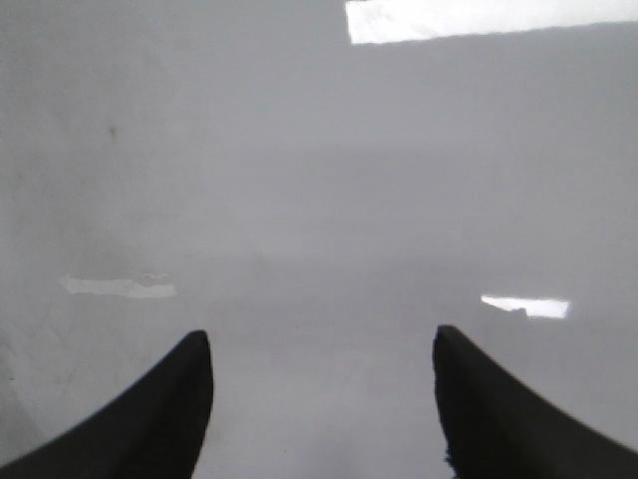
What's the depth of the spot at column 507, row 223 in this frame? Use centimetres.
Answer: ~21.7 cm
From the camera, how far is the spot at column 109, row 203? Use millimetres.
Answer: ~264 mm
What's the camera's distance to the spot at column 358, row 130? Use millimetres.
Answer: ~233 mm
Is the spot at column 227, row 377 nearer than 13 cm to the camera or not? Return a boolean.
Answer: false
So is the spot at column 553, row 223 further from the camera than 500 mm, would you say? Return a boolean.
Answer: false
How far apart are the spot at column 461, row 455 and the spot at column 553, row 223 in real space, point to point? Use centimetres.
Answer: ~14.6 cm
